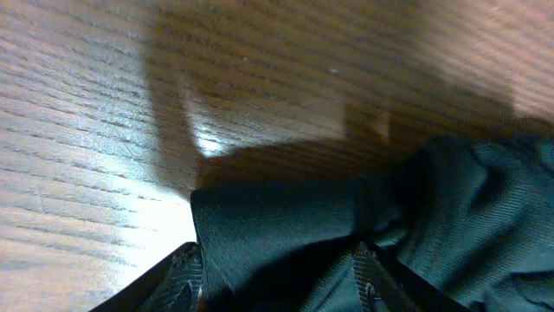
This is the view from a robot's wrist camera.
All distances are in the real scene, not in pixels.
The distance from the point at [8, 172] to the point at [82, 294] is 2 in.
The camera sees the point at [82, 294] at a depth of 5 in.
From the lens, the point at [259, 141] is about 4 in away.
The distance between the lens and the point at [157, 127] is 4 in.
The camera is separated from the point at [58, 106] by 3 in.
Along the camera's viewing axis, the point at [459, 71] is 4 in out.
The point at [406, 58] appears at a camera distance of 4 in.
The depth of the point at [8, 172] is 4 in.
